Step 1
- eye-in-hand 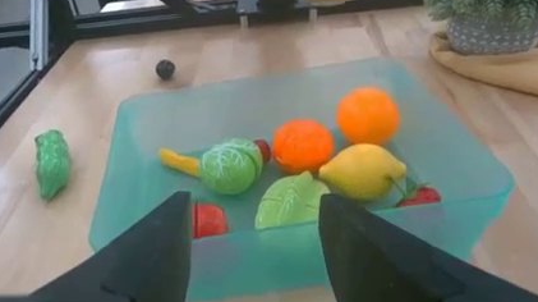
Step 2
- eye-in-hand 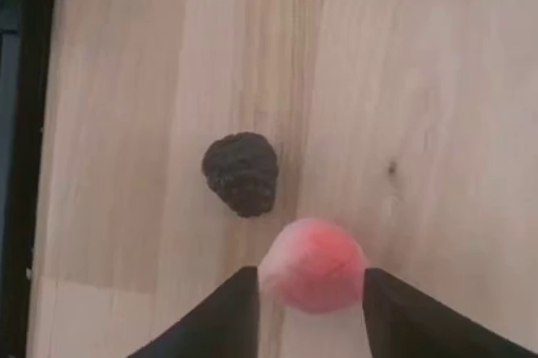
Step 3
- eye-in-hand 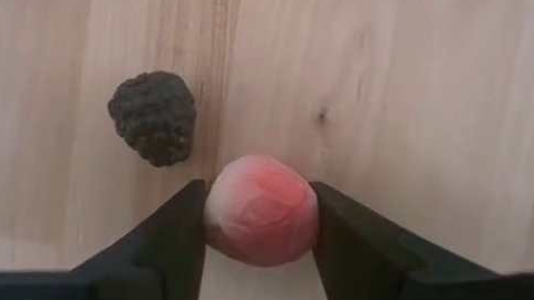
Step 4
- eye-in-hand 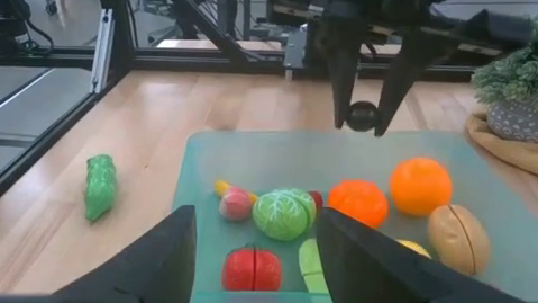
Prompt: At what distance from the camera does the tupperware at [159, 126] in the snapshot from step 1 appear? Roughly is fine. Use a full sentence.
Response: The tupperware at [159, 126] in the snapshot from step 1 is at a depth of 39 cm.

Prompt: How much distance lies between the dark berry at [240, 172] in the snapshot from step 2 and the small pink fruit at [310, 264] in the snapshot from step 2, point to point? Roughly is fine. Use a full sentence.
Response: distance from the dark berry at [240, 172] in the snapshot from step 2 to the small pink fruit at [310, 264] in the snapshot from step 2 is roughly 3 cm

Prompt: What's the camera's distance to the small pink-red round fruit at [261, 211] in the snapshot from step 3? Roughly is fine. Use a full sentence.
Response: The z-distance from the camera to the small pink-red round fruit at [261, 211] in the snapshot from step 3 is 8 cm.

